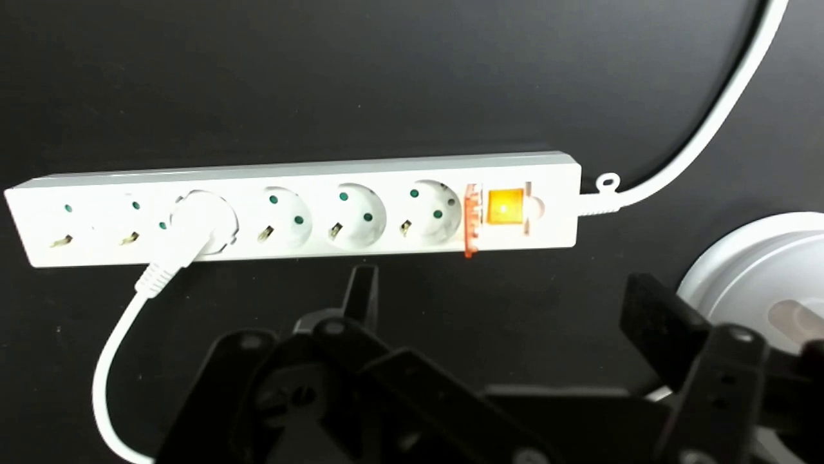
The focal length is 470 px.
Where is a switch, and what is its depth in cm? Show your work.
Pixel: (505, 206)
Edges: (487, 206), (523, 206)
Size in pixels = 523 - 487 = 36 px
Actual size: about 2.0 cm
Distance = focal length * actual size / size in pixels = 470 * 2.0 / 36 = 26.1 cm
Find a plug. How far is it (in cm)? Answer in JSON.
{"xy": [194, 234], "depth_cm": 27.8}
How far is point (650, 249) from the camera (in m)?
0.311
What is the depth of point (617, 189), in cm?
29.7
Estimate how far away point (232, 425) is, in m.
0.084
